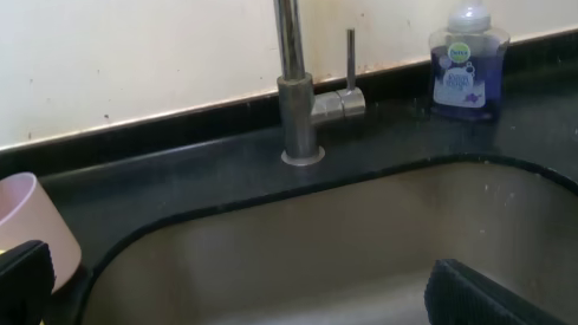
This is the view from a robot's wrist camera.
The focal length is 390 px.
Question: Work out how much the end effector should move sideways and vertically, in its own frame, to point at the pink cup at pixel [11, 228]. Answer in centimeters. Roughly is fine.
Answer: The in-plane displacement from the gripper axis to the pink cup at pixel [11, 228] amounts to 17 cm to the left and 12 cm down.

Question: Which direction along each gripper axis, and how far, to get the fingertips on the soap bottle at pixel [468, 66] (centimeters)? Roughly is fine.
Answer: The gripper should go 25 cm to the right, 6 cm down and 35 cm forward.

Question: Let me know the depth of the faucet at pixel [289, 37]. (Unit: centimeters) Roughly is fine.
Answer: It's roughly 38 cm from the lens.

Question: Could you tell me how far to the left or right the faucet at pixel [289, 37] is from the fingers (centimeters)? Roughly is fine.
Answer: Around 4 cm to the right.

